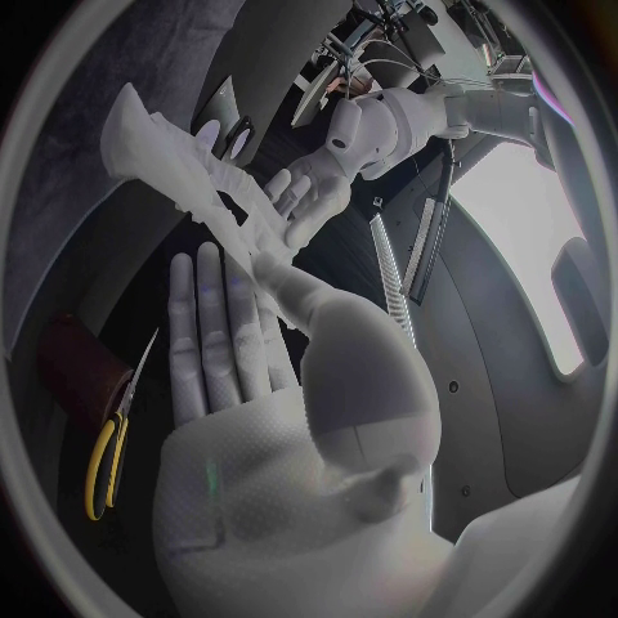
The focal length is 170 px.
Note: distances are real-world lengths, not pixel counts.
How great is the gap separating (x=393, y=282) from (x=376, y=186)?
1.373 m

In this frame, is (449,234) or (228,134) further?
(449,234)

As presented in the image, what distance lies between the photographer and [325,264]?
1.366 metres

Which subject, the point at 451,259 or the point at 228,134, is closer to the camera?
the point at 228,134

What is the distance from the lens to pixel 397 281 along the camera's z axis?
1.789 meters

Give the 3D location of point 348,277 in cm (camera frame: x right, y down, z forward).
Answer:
(39.0, -22.7, 151.3)

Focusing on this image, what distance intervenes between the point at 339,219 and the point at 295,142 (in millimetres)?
1053

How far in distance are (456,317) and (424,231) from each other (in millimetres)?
979

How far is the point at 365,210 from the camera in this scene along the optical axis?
2483 mm

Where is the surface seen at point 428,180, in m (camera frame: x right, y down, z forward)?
(1.793, -1.494, 1.875)

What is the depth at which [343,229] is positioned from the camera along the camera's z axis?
1797 mm

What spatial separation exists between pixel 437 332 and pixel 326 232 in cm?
123.4

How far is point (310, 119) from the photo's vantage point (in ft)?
4.949

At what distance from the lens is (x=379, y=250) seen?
2181 mm

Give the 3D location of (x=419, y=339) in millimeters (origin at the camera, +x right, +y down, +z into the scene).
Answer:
(1030, 218, 1353)

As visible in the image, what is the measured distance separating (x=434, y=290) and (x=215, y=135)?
5.976ft

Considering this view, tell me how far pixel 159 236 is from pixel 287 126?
245.3cm

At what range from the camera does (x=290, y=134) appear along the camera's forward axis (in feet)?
6.061

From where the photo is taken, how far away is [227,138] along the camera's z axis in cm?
30.4

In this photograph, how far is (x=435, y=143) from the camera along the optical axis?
1.671m

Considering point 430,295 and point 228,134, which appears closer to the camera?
point 228,134
